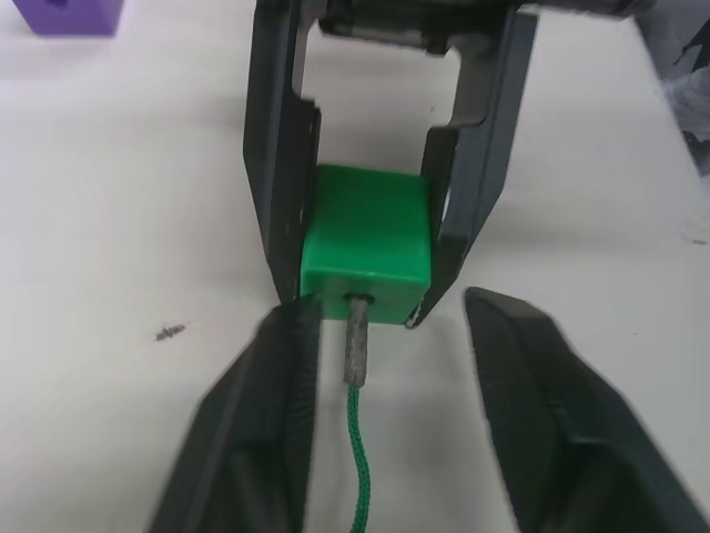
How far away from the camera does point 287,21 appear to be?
87 millimetres

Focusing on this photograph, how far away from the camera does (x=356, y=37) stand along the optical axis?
11.3 centimetres

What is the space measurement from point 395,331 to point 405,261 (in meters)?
0.024

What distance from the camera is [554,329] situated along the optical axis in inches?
2.96

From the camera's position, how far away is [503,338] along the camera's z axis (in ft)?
0.253

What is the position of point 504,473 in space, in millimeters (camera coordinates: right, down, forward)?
(26, 37, 77)

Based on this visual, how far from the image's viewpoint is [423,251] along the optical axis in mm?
97

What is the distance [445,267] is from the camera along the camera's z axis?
99 millimetres

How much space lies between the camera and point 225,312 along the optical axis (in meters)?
0.114

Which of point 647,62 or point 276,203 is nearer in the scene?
point 276,203

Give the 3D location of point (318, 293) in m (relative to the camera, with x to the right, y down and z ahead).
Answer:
(-0.008, 0.006, 0.100)

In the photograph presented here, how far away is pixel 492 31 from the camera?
93 mm

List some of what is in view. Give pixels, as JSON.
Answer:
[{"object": "lace", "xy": [358, 468]}]

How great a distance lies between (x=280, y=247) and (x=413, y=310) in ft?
0.114

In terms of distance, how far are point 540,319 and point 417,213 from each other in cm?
3.6

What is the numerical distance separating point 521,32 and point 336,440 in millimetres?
96

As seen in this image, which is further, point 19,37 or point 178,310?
point 19,37

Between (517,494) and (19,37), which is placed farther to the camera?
(19,37)
